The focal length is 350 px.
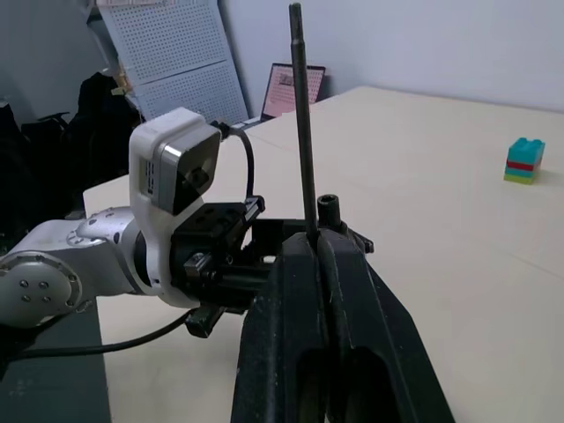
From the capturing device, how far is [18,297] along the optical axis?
23.7 cm

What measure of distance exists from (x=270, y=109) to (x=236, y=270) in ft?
2.85

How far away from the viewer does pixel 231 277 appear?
0.18 m

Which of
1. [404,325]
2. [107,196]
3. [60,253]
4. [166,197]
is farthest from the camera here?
[107,196]

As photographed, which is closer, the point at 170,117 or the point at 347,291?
the point at 347,291

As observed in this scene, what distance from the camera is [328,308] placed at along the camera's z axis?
67mm

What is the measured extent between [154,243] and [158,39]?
43.82 inches

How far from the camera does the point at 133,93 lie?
1.17 metres

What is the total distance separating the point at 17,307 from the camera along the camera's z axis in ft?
0.79

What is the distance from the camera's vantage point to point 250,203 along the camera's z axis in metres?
0.23

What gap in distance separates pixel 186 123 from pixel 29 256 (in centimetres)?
14.7

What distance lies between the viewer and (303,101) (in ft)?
0.29

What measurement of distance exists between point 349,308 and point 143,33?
124.5 cm

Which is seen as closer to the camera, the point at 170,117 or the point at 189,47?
the point at 170,117

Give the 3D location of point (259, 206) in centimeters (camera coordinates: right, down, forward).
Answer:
(-1.2, -0.4, 23.6)

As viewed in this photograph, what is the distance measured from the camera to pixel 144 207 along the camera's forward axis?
17.8 cm

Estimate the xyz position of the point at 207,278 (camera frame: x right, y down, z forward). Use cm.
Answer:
(-3.6, 3.4, 17.9)

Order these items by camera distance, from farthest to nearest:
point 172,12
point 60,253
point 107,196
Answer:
point 172,12 > point 107,196 > point 60,253

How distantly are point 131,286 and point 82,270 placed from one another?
0.122ft

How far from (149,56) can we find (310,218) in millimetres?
1209

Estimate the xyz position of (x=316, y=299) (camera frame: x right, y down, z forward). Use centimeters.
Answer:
(0.7, 1.6, 6.5)

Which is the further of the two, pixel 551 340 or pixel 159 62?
pixel 159 62

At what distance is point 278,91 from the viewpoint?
0.99 m
